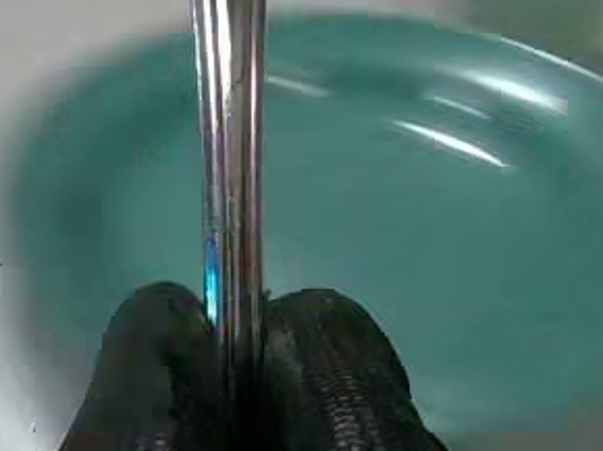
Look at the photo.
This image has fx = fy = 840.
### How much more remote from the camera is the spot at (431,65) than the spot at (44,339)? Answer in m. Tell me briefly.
by 0.09 meters

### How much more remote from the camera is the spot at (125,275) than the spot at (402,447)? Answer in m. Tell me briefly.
by 0.20 meters

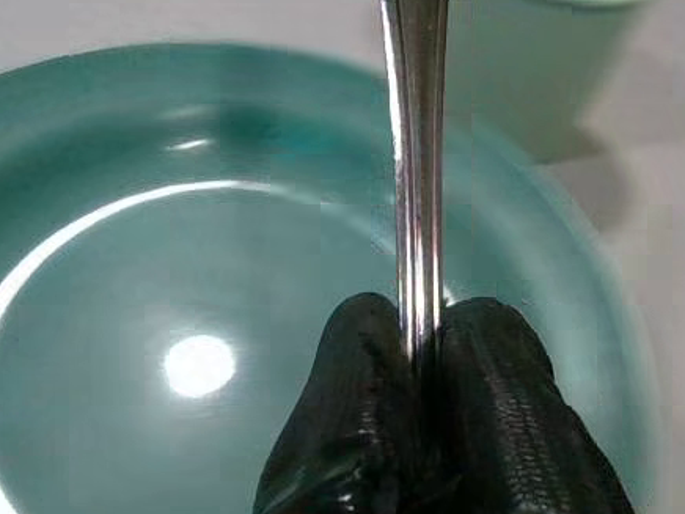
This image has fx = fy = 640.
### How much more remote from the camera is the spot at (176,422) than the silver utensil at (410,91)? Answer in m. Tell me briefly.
by 0.07 meters

